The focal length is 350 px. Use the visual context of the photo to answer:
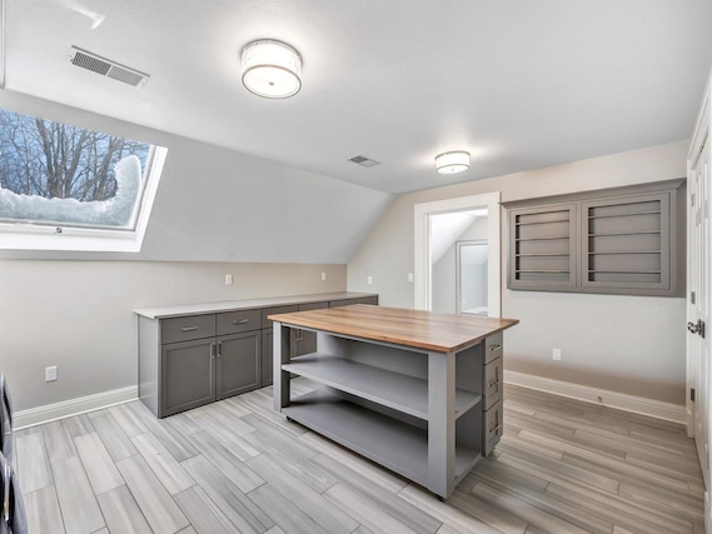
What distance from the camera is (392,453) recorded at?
217 cm

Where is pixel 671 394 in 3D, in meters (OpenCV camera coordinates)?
(2.56, 1.04, 3.00)

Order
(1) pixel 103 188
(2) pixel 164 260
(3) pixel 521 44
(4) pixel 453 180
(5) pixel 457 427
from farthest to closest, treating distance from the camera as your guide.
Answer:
(4) pixel 453 180 > (2) pixel 164 260 > (1) pixel 103 188 > (5) pixel 457 427 > (3) pixel 521 44

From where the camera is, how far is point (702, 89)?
2.07m

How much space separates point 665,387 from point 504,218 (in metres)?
1.96

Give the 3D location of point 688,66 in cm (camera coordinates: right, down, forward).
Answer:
(165, -99, 184)

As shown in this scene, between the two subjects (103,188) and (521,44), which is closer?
(521,44)

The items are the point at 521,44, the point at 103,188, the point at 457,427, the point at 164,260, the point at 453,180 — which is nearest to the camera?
the point at 521,44

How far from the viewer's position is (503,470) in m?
2.21

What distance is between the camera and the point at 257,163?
126 inches

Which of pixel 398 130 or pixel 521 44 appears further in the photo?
pixel 398 130

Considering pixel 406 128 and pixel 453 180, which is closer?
pixel 406 128

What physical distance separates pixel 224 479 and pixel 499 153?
10.4ft

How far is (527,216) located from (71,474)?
4179mm

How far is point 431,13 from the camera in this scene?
1411 mm

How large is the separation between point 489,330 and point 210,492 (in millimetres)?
1870

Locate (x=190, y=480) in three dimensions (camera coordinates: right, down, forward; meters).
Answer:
(-0.97, 1.25, 2.03)

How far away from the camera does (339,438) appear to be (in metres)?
2.37

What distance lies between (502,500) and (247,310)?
2.54 meters

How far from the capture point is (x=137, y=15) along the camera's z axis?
138cm

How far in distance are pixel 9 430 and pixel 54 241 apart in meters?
1.74

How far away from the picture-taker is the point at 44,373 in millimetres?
2670

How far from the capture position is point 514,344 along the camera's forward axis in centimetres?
377
